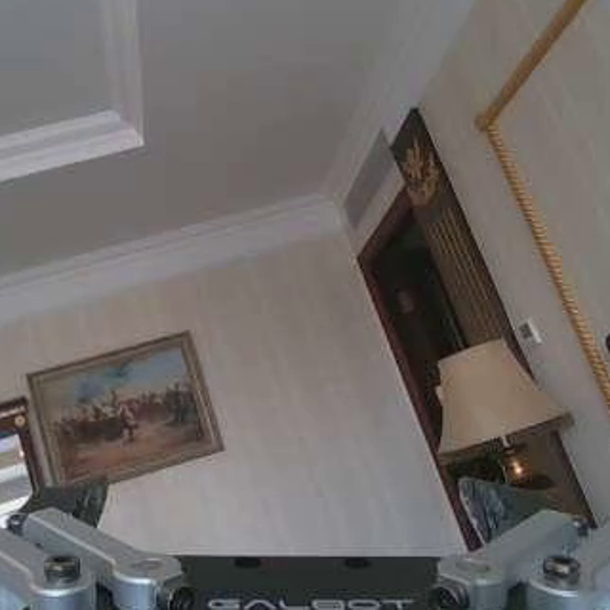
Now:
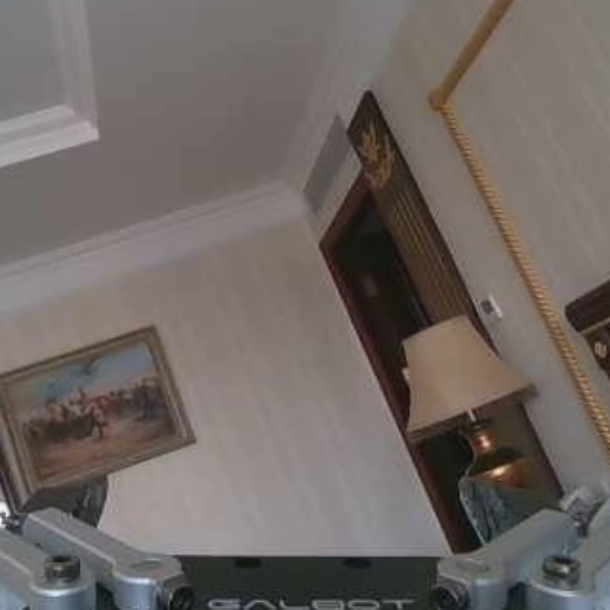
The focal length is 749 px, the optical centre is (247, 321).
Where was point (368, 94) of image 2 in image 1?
[415, 111]
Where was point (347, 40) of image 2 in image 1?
[396, 57]
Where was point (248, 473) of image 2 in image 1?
[275, 484]
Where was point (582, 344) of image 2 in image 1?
out of view
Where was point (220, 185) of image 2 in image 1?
[261, 195]
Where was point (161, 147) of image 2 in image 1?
[204, 156]
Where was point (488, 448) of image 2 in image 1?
[521, 475]
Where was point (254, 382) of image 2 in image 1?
[285, 393]
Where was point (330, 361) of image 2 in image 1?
[363, 375]
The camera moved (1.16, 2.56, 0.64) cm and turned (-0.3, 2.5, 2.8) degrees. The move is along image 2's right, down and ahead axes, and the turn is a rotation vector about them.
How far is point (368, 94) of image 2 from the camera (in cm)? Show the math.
In image 1: (415, 111)
Lens distortion: small
Without the rotation = (415, 111) rotated by (0.3, -2.5, -2.8) degrees = (371, 101)
Parallax in y = 101 - 94 = 7 px, too small to triangulate
Depth by eye ~ 284.3 cm
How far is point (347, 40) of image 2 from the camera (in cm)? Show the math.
In image 1: (396, 57)
Lens distortion: small
Without the rotation = (396, 57) rotated by (0.3, -2.5, -2.8) degrees = (350, 48)
Parallax in y = 48 - 40 = 8 px, too small to triangulate
Depth by eye ~ 278.5 cm
